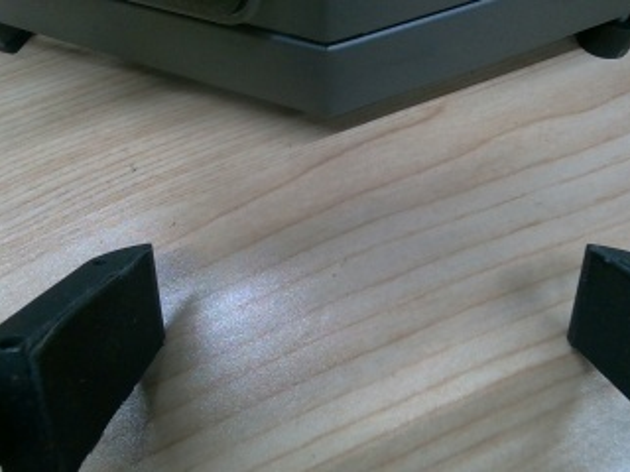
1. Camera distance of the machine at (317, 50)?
I'd estimate 9 cm.
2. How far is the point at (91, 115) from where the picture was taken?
Around 13 cm.
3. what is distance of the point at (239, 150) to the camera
The depth is 12 cm.
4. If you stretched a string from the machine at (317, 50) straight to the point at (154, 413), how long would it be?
I'd say 9 cm.
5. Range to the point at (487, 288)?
Close to 10 cm.
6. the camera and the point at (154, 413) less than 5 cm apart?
No
